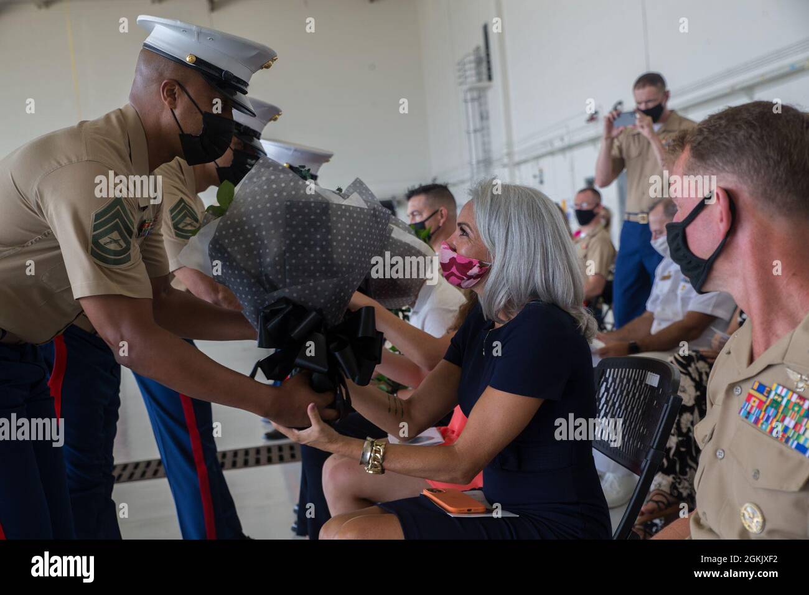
Judging from the image, the orange smartphone seen at (453, 500) is about 0.13 metres long.
For the bouquet of flowers, the width is 0.42 metres.
In the comparison between the black face mask seen at (685, 252) and the orange smartphone seen at (453, 500), the closer to the camera is the black face mask.
Comparing the man holding smartphone seen at (639, 196) and the black ribbon bow, the smaller distance from the camera belongs to the black ribbon bow.
